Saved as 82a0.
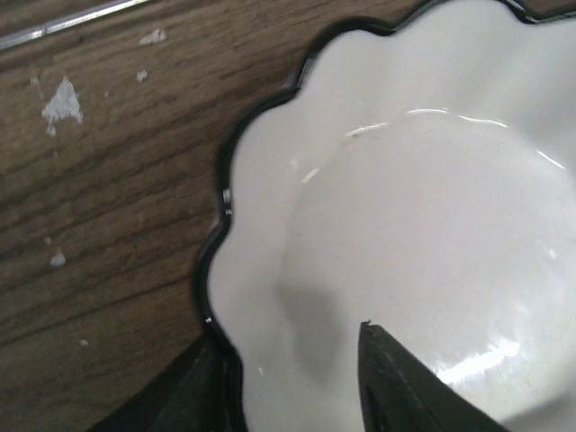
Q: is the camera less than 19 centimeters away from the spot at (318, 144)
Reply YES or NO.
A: YES
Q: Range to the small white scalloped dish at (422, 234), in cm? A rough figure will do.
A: 12
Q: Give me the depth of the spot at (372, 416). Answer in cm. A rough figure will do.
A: 8
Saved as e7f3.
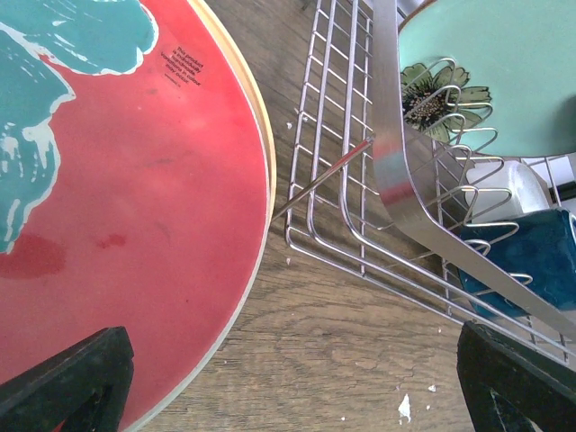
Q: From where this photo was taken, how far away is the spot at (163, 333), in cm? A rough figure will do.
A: 12
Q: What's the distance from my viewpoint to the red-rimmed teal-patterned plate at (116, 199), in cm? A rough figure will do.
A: 13
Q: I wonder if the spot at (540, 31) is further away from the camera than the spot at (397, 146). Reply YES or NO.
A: YES
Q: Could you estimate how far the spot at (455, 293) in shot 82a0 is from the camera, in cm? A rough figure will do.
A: 12
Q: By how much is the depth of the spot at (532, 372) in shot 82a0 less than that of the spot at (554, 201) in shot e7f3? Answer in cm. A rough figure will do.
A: 68
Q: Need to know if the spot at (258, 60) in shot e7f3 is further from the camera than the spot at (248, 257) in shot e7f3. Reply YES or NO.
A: YES
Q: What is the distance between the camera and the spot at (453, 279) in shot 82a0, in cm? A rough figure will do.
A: 12
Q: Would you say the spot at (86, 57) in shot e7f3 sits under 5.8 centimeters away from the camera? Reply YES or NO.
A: NO
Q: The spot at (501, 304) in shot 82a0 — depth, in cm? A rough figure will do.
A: 12
